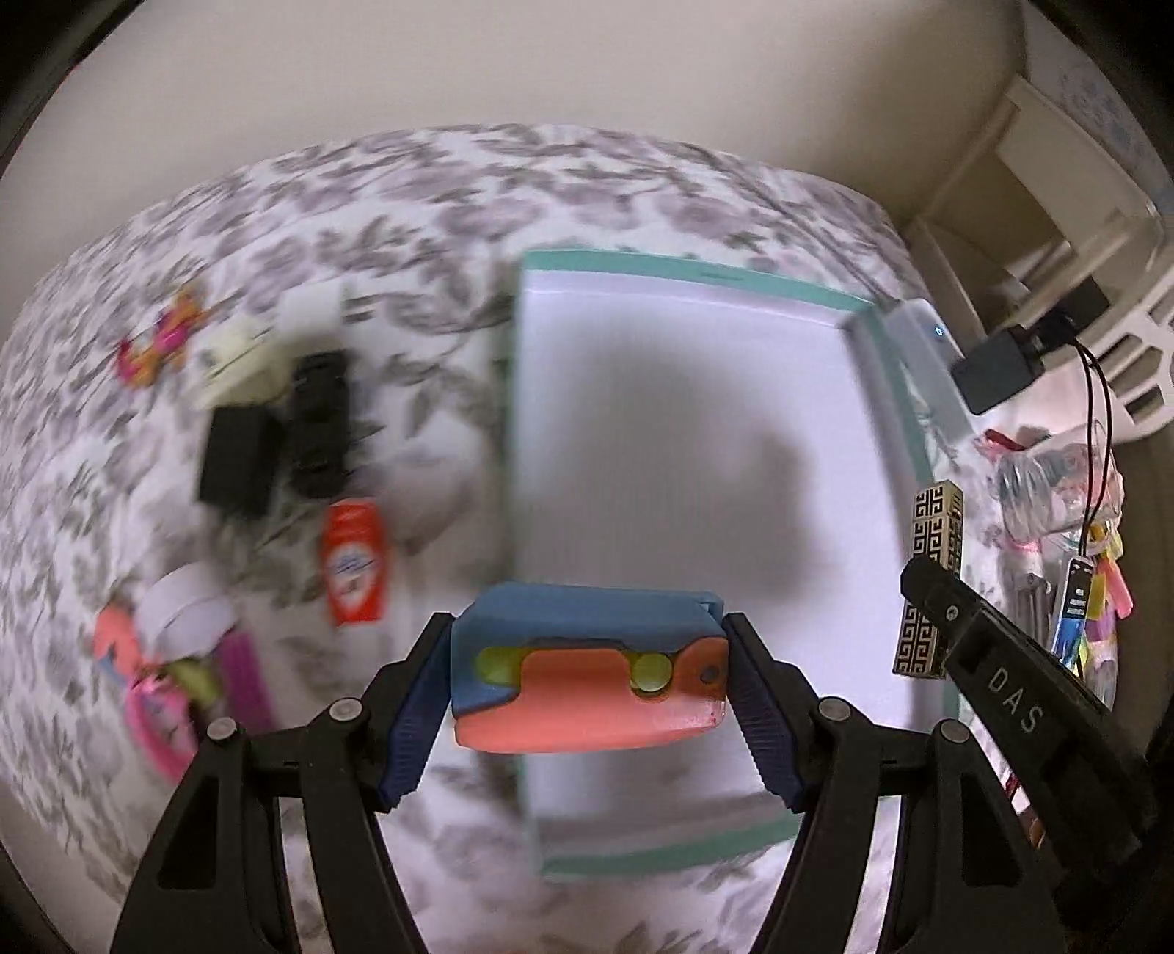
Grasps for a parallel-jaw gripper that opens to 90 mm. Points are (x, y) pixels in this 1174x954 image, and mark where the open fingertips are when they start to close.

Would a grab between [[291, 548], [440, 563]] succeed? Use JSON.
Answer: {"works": true}

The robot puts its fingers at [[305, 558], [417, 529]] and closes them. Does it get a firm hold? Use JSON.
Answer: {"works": true}

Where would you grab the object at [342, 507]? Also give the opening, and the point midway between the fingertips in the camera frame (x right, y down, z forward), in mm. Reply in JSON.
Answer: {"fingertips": [[313, 568], [411, 564]], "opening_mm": 48, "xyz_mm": [-98, 27, 179]}

